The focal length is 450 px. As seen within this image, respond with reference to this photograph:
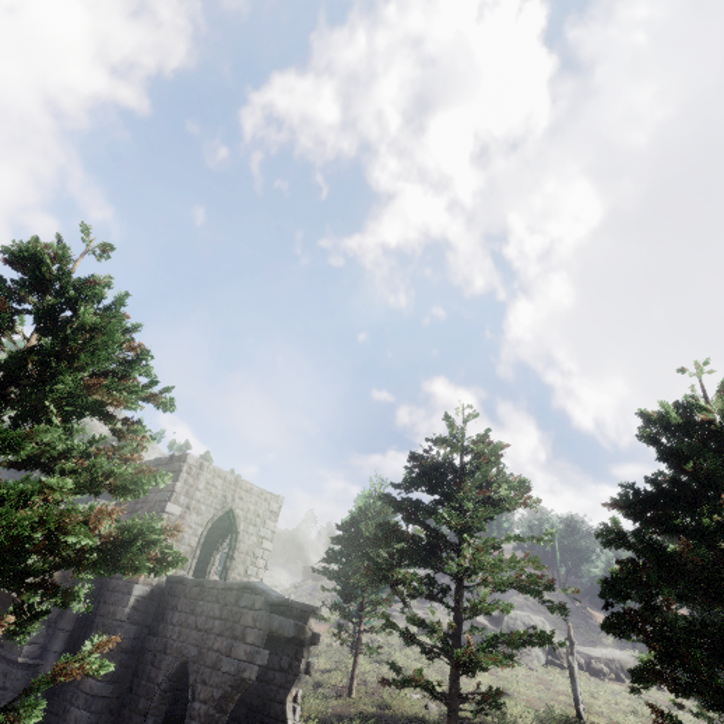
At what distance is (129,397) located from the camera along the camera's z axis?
20.2 ft

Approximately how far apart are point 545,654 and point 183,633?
3789 centimetres

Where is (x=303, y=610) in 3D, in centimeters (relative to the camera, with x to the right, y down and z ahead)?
(-216, 909, 1695)

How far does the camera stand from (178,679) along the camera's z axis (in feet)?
48.9

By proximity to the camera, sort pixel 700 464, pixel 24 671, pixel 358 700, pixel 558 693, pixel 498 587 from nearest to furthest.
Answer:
pixel 700 464, pixel 498 587, pixel 24 671, pixel 358 700, pixel 558 693

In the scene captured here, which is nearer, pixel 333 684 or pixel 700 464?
pixel 700 464

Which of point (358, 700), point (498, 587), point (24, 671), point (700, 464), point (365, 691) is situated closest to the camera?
point (700, 464)

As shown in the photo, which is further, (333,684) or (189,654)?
(333,684)

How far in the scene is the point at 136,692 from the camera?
1546 cm

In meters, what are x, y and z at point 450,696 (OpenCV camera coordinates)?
(2.54, 9.66, 13.60)

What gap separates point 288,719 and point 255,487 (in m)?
9.06

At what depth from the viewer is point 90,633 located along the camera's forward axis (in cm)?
1681

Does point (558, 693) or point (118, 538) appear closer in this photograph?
point (118, 538)

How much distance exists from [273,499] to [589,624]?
192 ft

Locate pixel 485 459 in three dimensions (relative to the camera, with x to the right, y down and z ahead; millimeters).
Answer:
(3952, 3099, 14694)

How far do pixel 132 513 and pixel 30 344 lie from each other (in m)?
15.1

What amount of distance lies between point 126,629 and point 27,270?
14.8 meters

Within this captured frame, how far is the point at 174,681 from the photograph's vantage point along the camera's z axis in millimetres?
14879

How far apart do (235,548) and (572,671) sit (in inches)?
793

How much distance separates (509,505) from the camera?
15354mm

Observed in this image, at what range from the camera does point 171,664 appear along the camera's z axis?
1516 cm

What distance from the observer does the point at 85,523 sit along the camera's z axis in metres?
4.99

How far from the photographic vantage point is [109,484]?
5.72m
